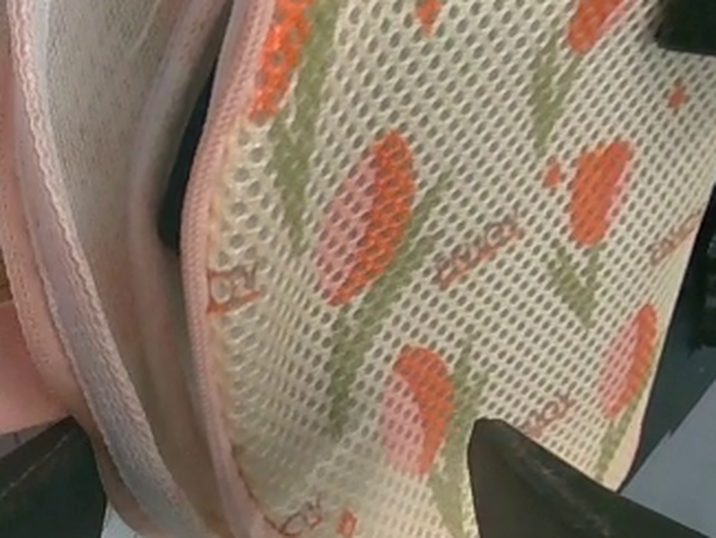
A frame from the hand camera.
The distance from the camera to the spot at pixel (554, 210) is 17.5 centimetres.
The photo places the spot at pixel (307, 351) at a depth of 14.1 centimetres.
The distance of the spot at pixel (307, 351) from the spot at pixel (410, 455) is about 4.2 centimetres.
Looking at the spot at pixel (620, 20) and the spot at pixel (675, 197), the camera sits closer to the spot at pixel (620, 20).
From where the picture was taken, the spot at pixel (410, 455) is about 17.0 centimetres away.
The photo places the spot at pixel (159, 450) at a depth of 13.2 centimetres.
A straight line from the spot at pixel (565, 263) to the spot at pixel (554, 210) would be 1.4 centimetres long.
